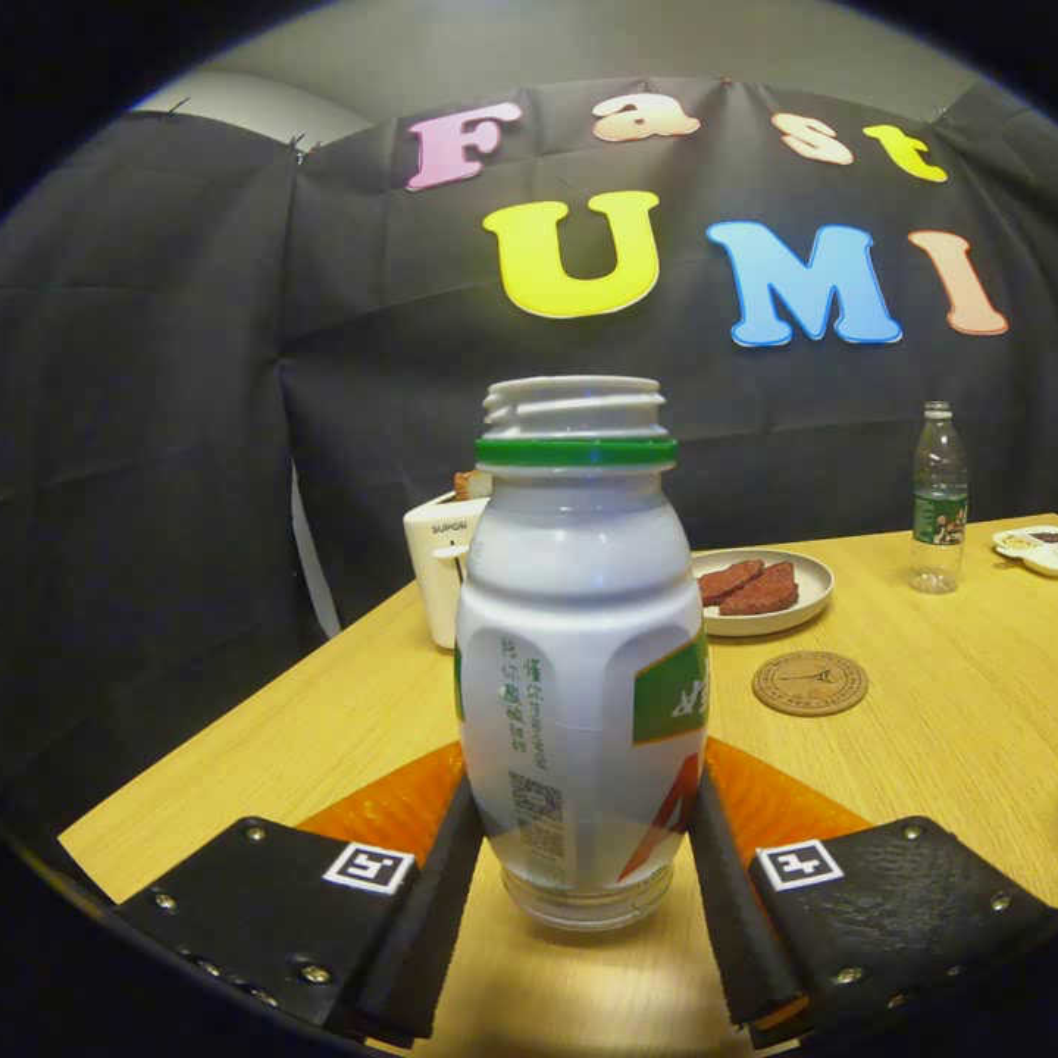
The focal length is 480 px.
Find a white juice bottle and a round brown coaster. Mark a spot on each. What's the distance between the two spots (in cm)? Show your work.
White juice bottle: pixel (579, 645), depth ≈ 7.8 cm
Round brown coaster: pixel (808, 682), depth ≈ 30.7 cm
Difference across the image ≈ 18.1 cm
Depth difference = 30.7 - 7.8 = 22.9 cm
Distance = sqrt(difference across the image^2 + depth difference^2) = sqrt(18.1^2 + 22.9^2) = 29.2 cm
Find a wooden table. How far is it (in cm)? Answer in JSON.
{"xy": [960, 735], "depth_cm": 21.0}
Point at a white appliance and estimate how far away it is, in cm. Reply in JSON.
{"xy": [440, 567], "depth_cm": 40.3}
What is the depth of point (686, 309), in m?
0.687
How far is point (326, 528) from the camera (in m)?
0.776
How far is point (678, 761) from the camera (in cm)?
9.3
